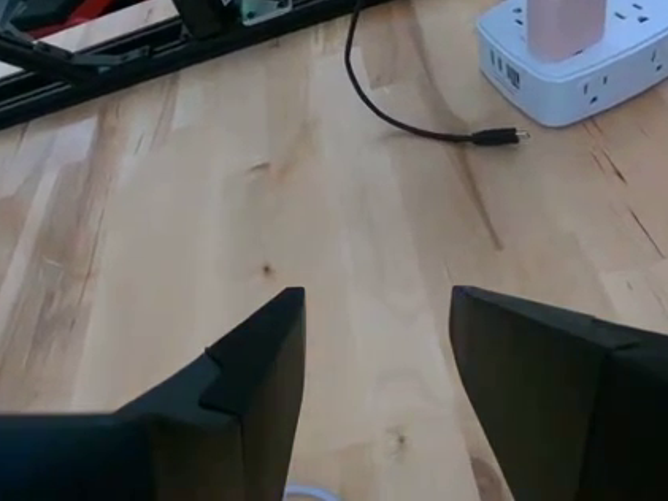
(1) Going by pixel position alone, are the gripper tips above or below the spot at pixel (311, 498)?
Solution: above
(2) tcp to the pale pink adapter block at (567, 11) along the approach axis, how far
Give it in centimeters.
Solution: 21.9 cm
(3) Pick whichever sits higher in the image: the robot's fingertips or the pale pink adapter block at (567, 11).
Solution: the pale pink adapter block at (567, 11)
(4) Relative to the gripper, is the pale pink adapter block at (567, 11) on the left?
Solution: no
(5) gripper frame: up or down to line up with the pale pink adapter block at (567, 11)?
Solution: up
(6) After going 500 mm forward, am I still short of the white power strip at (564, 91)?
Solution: no
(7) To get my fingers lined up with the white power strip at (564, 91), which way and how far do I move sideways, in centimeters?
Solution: right 13.0 cm
